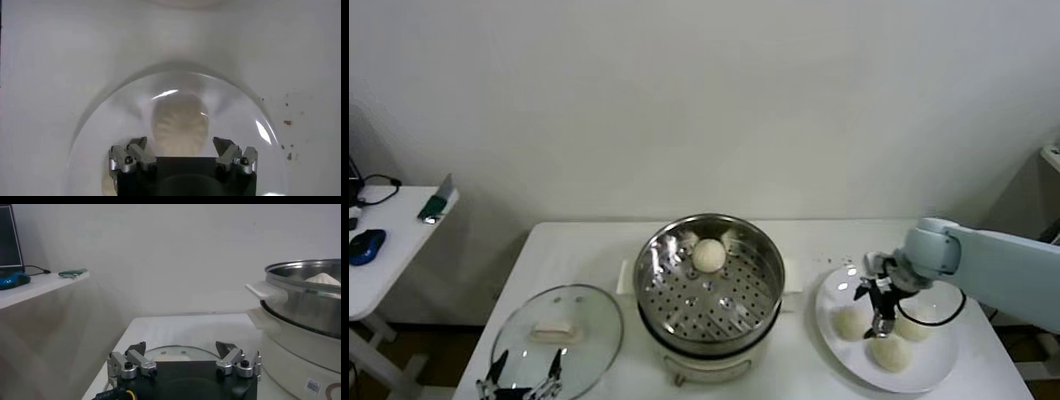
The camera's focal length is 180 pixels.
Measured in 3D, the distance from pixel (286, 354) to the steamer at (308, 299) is 112 millimetres.
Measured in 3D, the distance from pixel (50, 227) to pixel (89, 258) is 185 millimetres.
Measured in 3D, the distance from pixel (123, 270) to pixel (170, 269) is 183 millimetres.
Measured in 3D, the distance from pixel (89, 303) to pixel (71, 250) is 221 millimetres.
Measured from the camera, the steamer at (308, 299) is 249 millimetres away.
